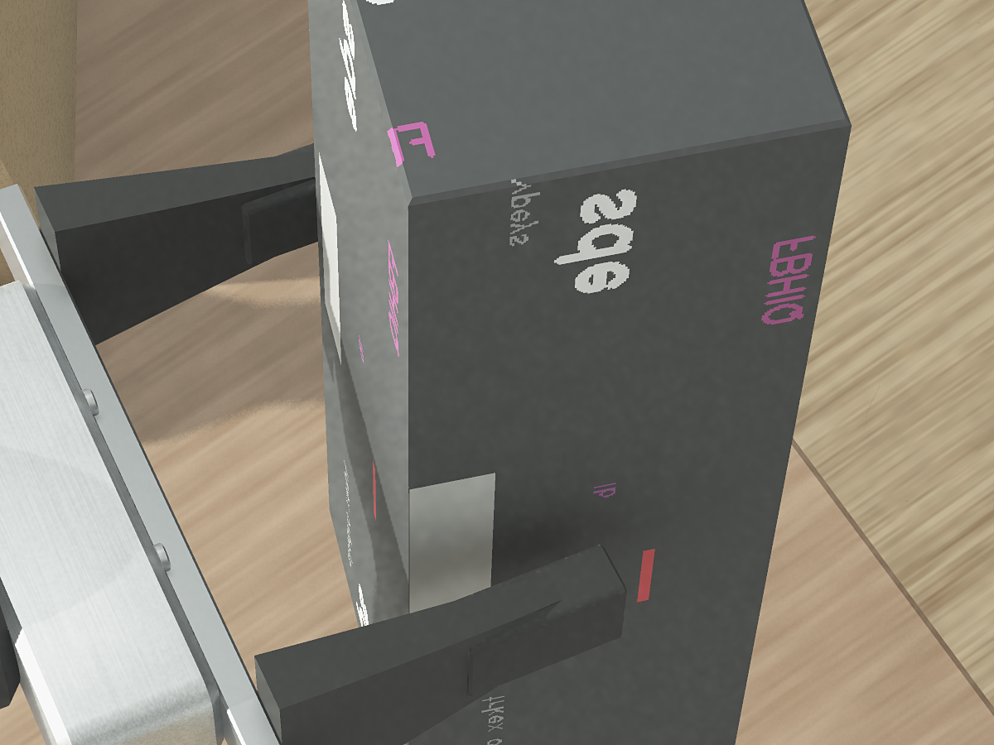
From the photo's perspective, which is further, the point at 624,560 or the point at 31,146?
the point at 31,146

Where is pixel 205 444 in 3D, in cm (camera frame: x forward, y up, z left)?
(95.5, -2.2, 8.7)

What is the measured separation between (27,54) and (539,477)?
1.316 ft

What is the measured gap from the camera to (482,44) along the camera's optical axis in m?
0.475

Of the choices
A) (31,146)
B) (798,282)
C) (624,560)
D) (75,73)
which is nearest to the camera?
(798,282)

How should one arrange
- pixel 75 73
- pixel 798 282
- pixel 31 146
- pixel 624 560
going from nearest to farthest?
1. pixel 798 282
2. pixel 624 560
3. pixel 31 146
4. pixel 75 73

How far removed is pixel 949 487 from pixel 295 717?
140.2 cm

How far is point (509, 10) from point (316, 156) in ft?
0.321

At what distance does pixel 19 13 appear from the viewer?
2.890ft

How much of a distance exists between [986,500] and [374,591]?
130.7 centimetres

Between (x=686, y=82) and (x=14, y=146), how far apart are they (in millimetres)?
426

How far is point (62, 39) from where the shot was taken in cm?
96.0

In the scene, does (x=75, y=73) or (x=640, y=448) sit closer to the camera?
(x=640, y=448)

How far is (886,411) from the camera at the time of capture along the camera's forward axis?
1.897 meters

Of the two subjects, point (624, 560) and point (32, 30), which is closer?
point (624, 560)

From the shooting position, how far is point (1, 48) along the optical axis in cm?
84.9

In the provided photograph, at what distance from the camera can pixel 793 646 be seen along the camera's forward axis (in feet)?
3.070

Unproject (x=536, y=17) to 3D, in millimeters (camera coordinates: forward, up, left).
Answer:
(478, 53, -6)

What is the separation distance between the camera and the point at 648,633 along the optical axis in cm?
58.9

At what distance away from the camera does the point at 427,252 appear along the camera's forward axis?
470 mm

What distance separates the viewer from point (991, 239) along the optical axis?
1923mm

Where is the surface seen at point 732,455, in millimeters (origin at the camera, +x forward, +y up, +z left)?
(542, -14, -40)

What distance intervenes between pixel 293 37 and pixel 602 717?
0.420 metres
